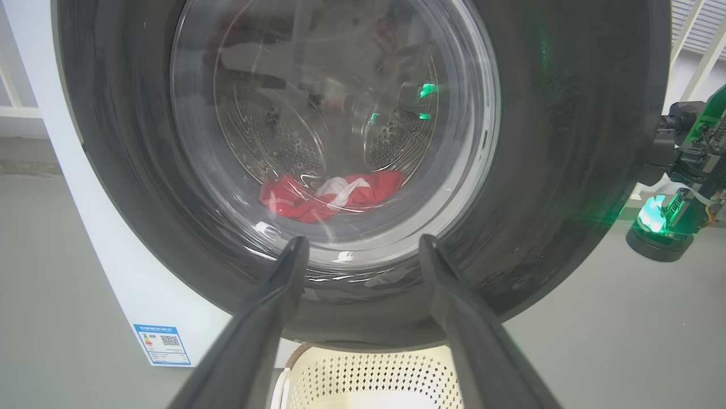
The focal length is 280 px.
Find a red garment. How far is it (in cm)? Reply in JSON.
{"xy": [288, 199], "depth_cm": 38.9}
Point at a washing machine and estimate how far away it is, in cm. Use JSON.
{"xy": [243, 111], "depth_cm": 34.2}
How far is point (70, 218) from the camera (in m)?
0.844
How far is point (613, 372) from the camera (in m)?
0.603
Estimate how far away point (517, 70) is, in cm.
24.6
